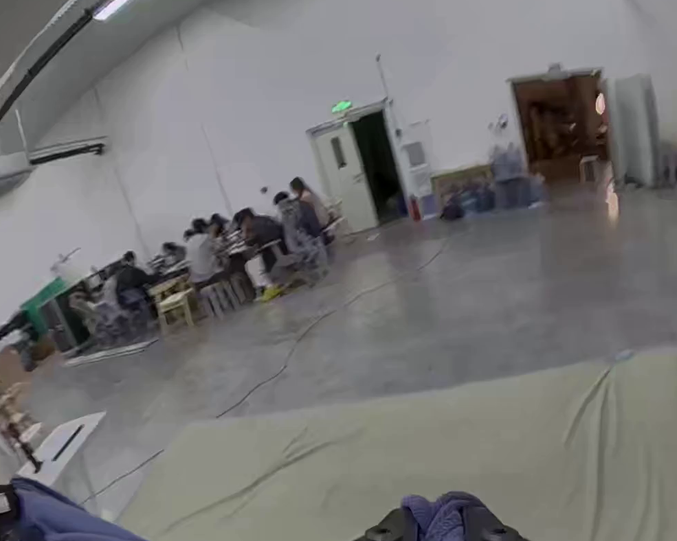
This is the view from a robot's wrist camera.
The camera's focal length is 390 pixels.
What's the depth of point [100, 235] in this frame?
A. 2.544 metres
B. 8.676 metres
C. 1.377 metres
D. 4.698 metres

B

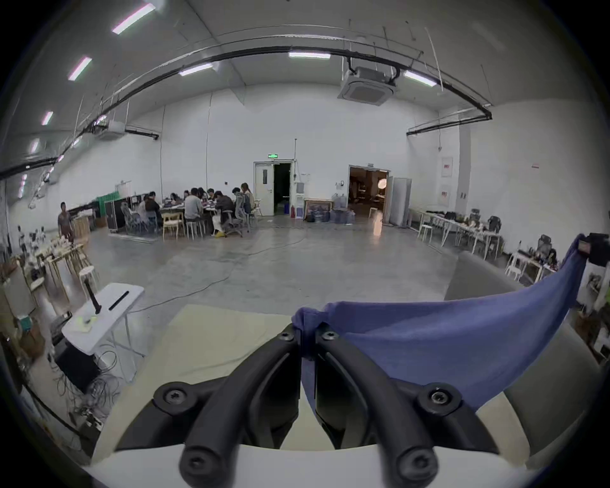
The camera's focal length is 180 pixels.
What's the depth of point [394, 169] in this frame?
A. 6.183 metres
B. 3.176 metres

A

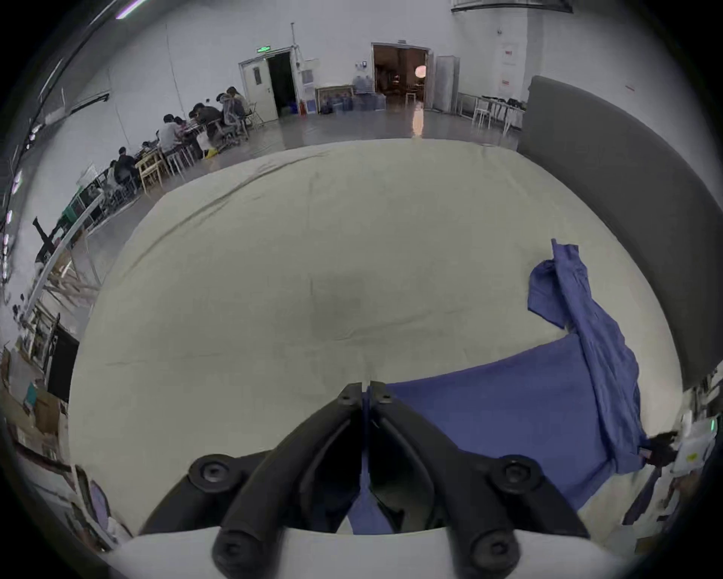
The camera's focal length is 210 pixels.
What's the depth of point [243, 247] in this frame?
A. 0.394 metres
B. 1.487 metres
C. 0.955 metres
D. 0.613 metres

A

